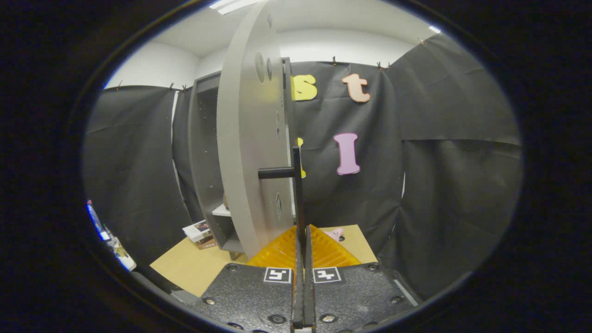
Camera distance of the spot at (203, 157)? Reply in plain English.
Looks like 51.1 centimeters.
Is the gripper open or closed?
Closed, or nearly so
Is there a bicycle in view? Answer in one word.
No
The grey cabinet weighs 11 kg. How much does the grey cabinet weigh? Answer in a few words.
11 kg
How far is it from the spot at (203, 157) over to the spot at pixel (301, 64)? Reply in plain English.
103.5 centimeters
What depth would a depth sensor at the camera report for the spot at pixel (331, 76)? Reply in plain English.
Depth: 86.9 centimeters.
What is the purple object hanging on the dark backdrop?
It is a letter I.
